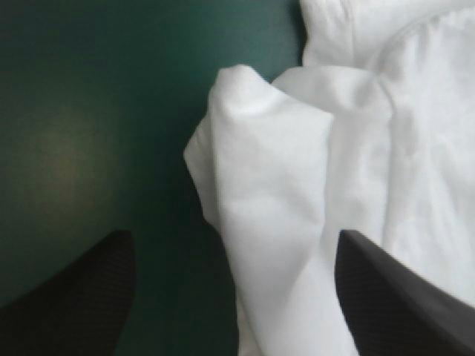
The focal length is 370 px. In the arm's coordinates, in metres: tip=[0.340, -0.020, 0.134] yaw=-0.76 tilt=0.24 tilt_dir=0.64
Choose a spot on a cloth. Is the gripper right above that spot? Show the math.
Cloth: at (355, 142)
Spot straight below the gripper: (233, 213)
Offset right in the picture: about 0.052 m
Offset up in the picture: about 0.032 m
Picture right, in the arm's axes = (cos(yaw), sin(yaw)) = (cos(-0.76), sin(-0.76)) = (0.725, -0.689)
Picture up, in the arm's axes = (-sin(yaw), cos(yaw)) = (0.689, 0.725)
Move = offset right * picture right + offset up * picture up = 0.052 * (0.725, -0.689) + 0.032 * (0.689, 0.725) = (0.060, -0.013) m
Target = tip + move = (0.340, -0.020) + (0.060, -0.013) = (0.400, -0.033) m
Distance to move = sqrt(0.060^2 + (-0.013)^2) = 0.061 m
Lined up (within 0.02 m)? 0.061 >= 0.02, so no
